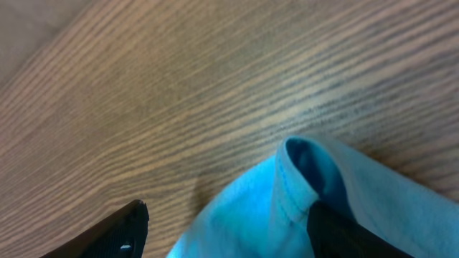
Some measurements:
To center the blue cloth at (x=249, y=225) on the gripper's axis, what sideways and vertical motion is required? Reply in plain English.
You point straight at the blue cloth at (x=249, y=225) after moving 1.1cm right and 1.8cm down.
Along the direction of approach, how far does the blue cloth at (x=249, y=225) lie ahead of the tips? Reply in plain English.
The blue cloth at (x=249, y=225) lies ahead of the gripper tips, along the gripper axis, by 1.1cm.
